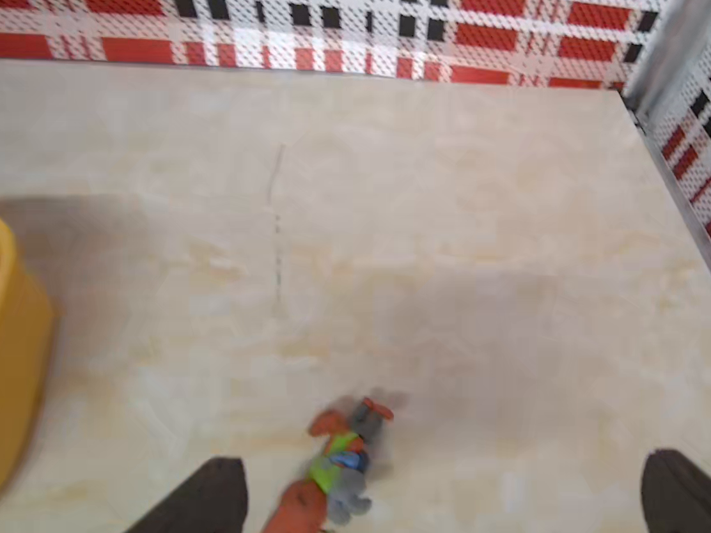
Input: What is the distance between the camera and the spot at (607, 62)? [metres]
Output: Roughly 0.442 metres from the viewpoint.
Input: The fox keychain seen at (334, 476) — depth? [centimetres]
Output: It's roughly 24.0 centimetres from the lens.
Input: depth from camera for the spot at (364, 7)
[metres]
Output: The spot at (364, 7) sits about 0.427 metres away.
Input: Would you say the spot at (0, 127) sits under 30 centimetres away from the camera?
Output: no
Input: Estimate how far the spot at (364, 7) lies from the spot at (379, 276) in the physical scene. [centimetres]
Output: 26.8 centimetres
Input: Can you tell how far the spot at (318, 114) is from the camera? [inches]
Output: Roughly 17.2 inches.
